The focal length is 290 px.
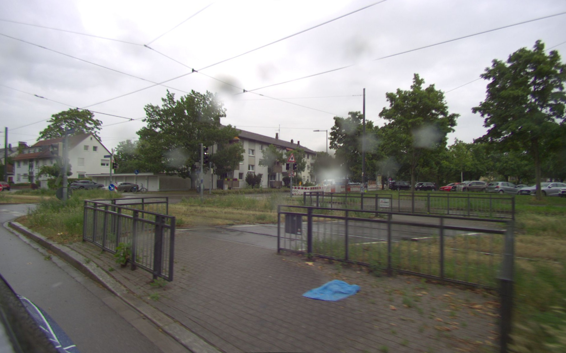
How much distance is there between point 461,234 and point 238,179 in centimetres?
4404

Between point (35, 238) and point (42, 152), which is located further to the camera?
point (42, 152)

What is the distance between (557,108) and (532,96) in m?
2.68

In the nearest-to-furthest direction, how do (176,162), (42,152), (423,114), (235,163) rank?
(423,114) < (176,162) < (235,163) < (42,152)

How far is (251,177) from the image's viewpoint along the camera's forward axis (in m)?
49.1

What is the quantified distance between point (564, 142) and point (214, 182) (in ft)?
126

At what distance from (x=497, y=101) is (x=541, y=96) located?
2.52 m

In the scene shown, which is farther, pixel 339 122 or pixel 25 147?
pixel 25 147

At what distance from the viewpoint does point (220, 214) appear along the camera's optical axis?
12.9 metres

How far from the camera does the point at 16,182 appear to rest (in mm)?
65443

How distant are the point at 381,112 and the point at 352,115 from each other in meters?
7.80

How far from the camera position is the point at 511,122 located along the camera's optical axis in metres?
17.6

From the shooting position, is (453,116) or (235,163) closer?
(453,116)

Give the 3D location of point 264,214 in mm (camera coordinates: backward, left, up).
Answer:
(-12798, 624, -1640)

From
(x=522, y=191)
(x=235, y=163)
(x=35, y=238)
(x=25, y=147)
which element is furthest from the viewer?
(x=25, y=147)

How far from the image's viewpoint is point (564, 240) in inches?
272

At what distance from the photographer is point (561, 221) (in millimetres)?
8201

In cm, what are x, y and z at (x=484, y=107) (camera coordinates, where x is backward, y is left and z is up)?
(-2195, -1534, 491)

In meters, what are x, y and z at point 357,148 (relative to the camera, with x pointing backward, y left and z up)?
(-31.46, -8.46, 2.84)

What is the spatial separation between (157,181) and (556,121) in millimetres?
41011

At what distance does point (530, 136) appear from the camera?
19.6 meters

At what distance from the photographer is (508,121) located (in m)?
18.1

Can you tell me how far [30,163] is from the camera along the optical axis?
62588 millimetres
